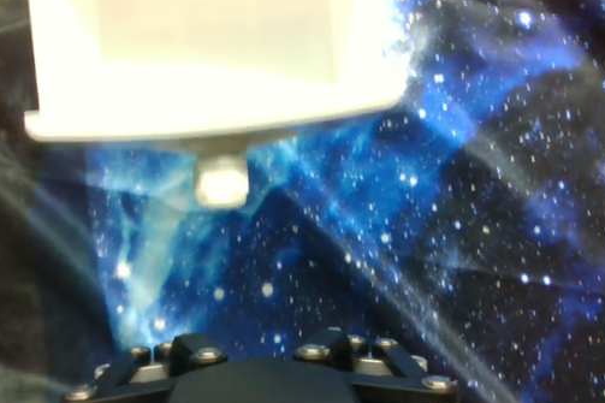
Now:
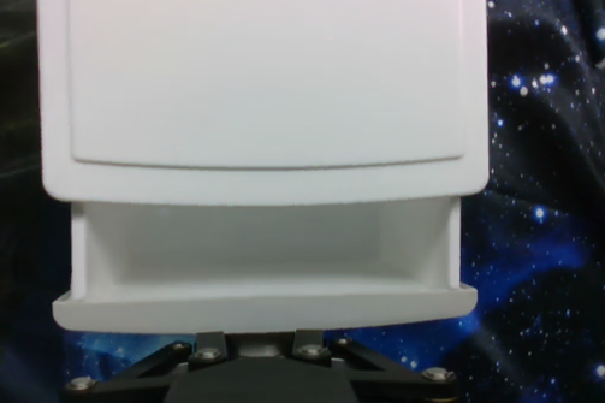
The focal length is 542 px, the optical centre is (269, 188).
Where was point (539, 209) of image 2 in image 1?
[524, 15]
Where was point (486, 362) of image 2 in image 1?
[487, 171]
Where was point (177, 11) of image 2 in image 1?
out of view
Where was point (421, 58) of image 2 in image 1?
out of view
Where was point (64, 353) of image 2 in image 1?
[88, 195]
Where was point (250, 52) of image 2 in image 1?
out of view
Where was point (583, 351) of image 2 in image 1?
[590, 153]
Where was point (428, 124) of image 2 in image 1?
out of view
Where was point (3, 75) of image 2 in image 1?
out of view
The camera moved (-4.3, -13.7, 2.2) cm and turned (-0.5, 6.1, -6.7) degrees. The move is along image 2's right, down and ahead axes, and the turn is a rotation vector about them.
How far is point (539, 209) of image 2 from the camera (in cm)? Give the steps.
In image 1: (524, 15)
Lens distortion: small
Without the rotation = (524, 15) rotated by (0.5, -6.1, 6.7) degrees = (475, 44)
Shift in y = 44 - 209 = -165 px
Pixels from centre = 44 - 188 = -144 px
Depth = (focal length * move down - pixels from centre * move ahead) / shift = (542 * (-13.7) - (-144) * 2.2) / (-165) = (-7425.4 - (-316.8)) / (-165) = -7108.6 / (-165) = 43.1 cm
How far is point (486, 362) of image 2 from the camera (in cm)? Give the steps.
In image 1: (487, 171)
Lens distortion: small
Without the rotation = (487, 171) rotated by (0.5, -6.1, 6.7) degrees = (423, 188)
Shift in y = 188 - 362 = -174 px
Pixels from centre = 188 - 188 = 0 px
Depth = (focal length * move down - pixels from centre * move ahead) / shift = (542 * (-13.7) - 0 * 2.2) / (-174) = (-7425.4 - 0) / (-174) = -7425.4 / (-174) = 42.7 cm
